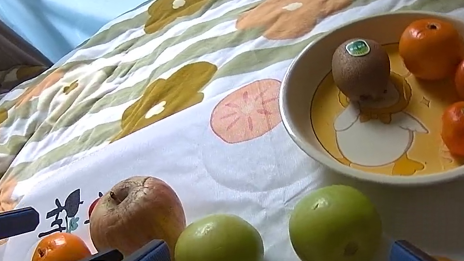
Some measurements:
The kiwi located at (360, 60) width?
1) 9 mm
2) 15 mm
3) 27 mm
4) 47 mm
4
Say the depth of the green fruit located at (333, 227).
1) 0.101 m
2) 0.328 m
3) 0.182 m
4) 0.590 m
3
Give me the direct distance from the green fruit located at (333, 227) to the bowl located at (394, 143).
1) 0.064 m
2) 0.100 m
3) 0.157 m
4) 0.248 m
2
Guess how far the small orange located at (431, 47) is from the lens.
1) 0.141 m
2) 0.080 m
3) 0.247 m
3
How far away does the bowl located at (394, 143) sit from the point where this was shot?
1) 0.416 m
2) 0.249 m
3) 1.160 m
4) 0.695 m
2
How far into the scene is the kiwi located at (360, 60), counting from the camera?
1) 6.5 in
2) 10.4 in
2
